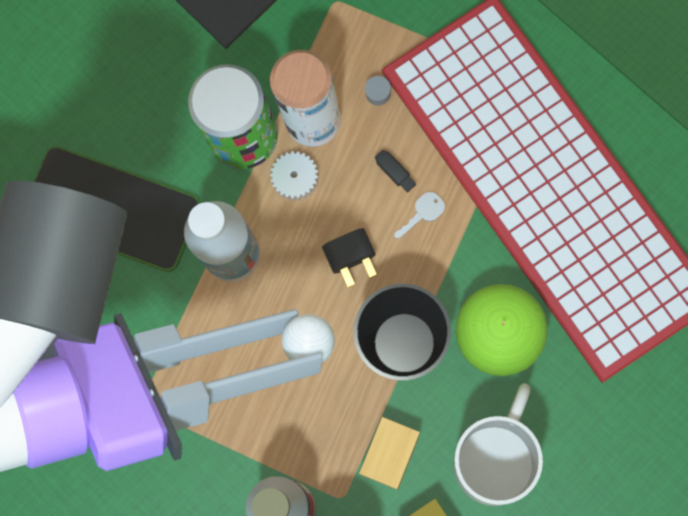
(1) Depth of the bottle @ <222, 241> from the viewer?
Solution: about 4.0 feet
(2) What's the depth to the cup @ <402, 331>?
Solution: about 4.3 feet
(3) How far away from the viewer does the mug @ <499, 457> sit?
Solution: about 4.2 feet
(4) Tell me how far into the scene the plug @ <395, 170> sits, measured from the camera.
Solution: about 4.4 feet
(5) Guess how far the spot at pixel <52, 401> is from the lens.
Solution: about 3.2 feet
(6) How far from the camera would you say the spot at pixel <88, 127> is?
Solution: about 4.5 feet
